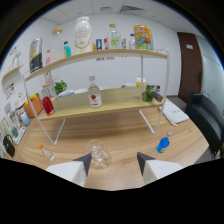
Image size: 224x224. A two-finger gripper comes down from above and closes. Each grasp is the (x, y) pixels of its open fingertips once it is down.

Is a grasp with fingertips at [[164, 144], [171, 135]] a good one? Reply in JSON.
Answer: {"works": true}

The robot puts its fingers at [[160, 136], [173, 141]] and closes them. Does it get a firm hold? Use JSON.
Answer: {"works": true}

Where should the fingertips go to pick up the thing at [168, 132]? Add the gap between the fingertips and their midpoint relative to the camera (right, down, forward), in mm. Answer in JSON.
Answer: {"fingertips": [[162, 135], [171, 140]], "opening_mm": 39, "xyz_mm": [190, 89, 250]}

